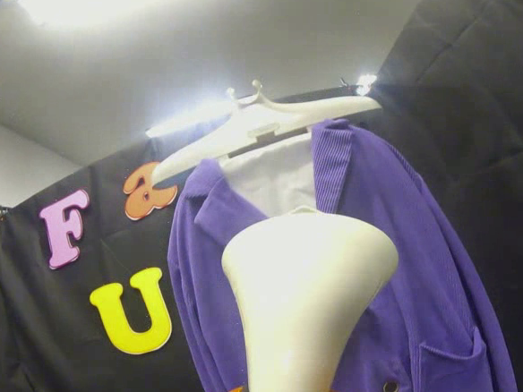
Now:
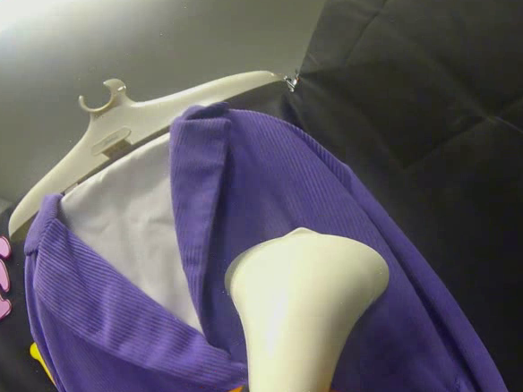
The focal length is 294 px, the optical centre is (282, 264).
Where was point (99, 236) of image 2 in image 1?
[253, 194]
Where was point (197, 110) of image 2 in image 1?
[331, 123]
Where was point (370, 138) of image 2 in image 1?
[430, 151]
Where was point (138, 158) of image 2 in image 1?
[287, 146]
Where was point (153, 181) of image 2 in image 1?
[298, 163]
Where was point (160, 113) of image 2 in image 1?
[298, 116]
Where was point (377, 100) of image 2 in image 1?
[441, 120]
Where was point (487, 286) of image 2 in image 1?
[506, 289]
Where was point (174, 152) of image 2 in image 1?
[316, 148]
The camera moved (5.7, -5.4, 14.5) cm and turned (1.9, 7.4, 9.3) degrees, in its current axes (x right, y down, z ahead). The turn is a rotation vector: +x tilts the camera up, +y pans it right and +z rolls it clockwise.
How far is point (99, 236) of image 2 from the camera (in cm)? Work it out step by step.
In image 1: (253, 194)
Lens distortion: too large to triangulate
Depth by eye ≈ 21.6 cm
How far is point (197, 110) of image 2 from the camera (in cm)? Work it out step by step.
In image 1: (331, 123)
Lens distortion: too large to triangulate
Depth by eye ≈ 21.2 cm
